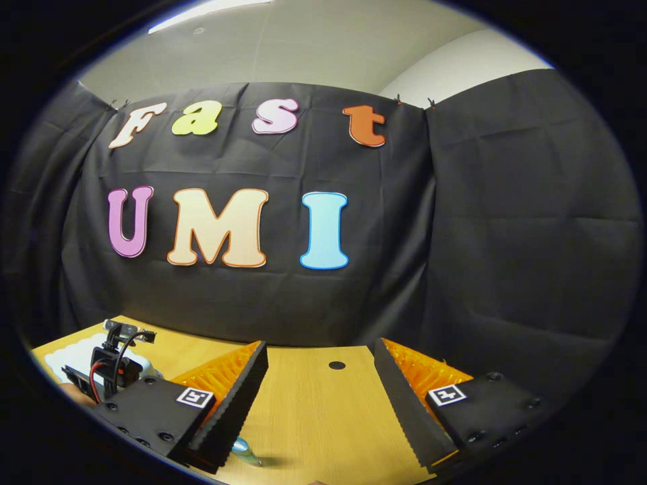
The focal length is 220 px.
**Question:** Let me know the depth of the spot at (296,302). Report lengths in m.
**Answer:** 0.764 m

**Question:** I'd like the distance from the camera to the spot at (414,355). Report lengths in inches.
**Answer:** 4.4 in

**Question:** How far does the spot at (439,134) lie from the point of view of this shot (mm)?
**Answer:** 859 mm

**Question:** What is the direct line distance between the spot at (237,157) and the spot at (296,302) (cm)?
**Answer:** 67.1 cm

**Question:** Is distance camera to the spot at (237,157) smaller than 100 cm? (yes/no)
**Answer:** Yes

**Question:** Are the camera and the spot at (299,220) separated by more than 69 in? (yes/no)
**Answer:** No

